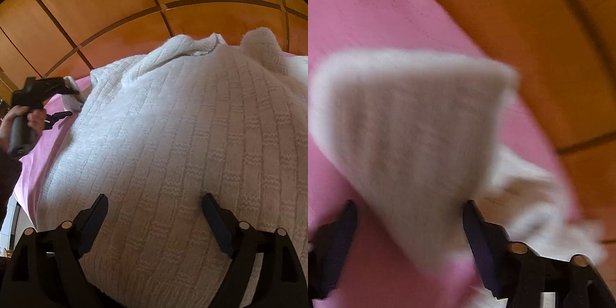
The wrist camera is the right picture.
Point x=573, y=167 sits 37.1 cm from the camera.
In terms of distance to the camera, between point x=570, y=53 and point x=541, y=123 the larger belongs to point x=541, y=123.
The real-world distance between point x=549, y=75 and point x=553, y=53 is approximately 3.2 cm.
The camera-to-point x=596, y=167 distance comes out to 35.5 cm.
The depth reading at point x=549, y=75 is 28.2 cm.
